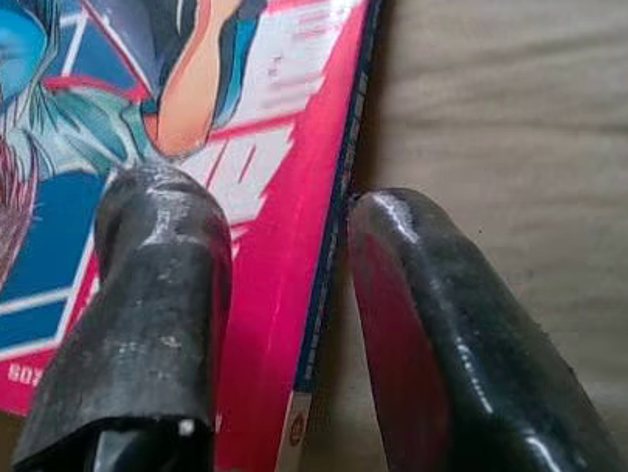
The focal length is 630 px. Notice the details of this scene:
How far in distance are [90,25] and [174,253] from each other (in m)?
0.104

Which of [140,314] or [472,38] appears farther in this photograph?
[472,38]

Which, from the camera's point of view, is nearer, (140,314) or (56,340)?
(140,314)

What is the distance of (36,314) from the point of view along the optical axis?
5.34 inches

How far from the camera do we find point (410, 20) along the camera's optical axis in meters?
0.147

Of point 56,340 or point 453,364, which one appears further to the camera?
point 56,340

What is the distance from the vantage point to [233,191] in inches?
5.40

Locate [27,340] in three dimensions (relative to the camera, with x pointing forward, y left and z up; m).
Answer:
(0.134, 0.064, -0.023)

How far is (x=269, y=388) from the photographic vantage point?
12.7 cm

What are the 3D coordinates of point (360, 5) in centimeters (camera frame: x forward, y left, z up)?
(14.3, -1.0, 5.4)

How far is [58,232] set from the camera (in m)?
0.140

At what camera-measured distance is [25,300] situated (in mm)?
137

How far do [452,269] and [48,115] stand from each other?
115 mm

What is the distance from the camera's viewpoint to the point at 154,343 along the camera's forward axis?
60 millimetres

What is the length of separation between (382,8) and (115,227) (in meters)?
0.088

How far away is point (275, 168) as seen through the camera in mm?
137

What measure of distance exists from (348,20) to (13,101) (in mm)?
85

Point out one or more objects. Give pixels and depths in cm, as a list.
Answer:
- cover [96, 70]: 14.8 cm
